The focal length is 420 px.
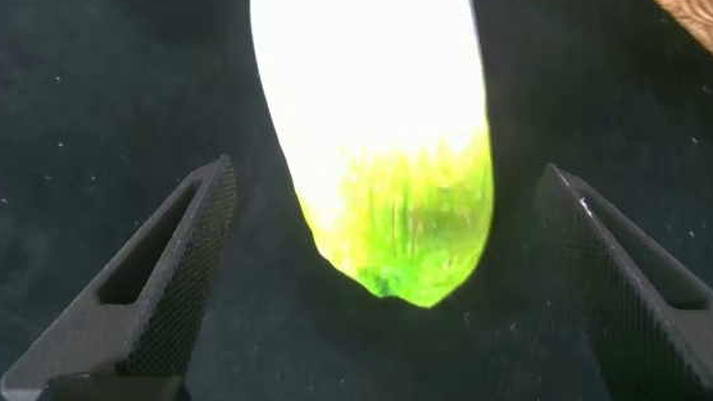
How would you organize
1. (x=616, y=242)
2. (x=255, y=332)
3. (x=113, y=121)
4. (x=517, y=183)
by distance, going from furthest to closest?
(x=255, y=332) → (x=517, y=183) → (x=113, y=121) → (x=616, y=242)

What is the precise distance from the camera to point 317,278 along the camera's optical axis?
237 mm

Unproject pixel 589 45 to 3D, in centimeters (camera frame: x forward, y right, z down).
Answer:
(19.4, 10.9, -7.3)

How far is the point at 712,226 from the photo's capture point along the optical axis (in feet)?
0.778

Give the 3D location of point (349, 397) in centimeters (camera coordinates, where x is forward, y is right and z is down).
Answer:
(27.3, -0.5, 13.0)

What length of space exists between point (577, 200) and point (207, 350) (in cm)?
22.9

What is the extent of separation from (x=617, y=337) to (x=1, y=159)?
263 mm

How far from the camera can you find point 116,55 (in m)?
0.186

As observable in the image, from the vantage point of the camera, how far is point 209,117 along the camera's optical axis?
19.9 centimetres

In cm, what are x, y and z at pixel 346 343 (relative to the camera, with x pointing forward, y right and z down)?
(25.7, -0.6, 8.8)

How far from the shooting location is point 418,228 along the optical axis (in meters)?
0.155

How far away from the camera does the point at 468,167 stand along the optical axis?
0.147 m

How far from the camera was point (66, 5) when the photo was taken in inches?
6.98

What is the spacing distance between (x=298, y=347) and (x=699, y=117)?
0.831ft

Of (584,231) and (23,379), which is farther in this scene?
(584,231)

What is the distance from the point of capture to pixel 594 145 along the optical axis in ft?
0.703

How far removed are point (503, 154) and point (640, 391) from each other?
0.148 metres

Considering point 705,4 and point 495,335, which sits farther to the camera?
point 495,335

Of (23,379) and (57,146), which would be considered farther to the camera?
(57,146)

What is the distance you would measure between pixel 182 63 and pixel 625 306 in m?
0.190

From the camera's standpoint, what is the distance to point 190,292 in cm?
9.6

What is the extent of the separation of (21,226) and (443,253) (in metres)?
0.218

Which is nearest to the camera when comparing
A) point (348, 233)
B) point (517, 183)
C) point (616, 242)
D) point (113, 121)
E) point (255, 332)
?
point (616, 242)
